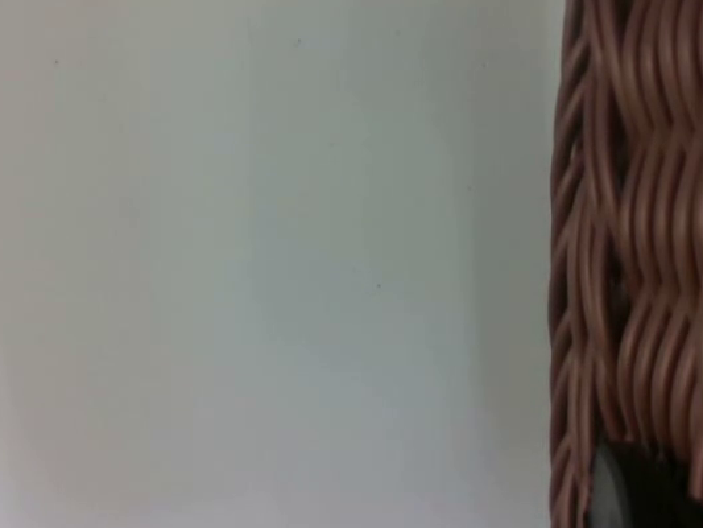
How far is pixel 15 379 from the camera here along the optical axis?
0.255 metres

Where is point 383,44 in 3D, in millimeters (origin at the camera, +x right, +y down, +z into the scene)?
(12, -83, 308)

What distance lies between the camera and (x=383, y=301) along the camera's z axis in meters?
0.308

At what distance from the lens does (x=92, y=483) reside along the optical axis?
0.265 meters

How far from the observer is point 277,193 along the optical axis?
0.290m

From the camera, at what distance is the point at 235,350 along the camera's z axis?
0.933ft

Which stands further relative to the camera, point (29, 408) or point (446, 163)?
point (446, 163)

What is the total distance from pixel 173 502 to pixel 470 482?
11.9cm

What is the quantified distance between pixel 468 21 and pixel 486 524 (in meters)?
0.203

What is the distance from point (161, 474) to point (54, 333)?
59mm

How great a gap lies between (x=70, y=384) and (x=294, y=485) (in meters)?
0.087

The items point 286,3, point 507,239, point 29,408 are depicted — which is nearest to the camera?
point 29,408

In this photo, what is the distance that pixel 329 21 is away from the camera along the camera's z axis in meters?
0.299

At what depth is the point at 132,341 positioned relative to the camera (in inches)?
10.62

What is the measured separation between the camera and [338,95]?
0.301 meters

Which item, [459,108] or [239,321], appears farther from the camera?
[459,108]

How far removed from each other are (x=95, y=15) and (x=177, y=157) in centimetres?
5.1

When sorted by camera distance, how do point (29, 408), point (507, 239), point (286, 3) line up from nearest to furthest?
point (29, 408) → point (286, 3) → point (507, 239)

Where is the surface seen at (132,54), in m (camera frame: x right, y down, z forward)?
(-0.072, -0.069, 0.269)

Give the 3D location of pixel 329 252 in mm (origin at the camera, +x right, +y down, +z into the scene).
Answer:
(-8, -4, 299)

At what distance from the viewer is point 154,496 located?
0.897 ft

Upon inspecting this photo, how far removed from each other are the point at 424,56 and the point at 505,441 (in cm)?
15.9
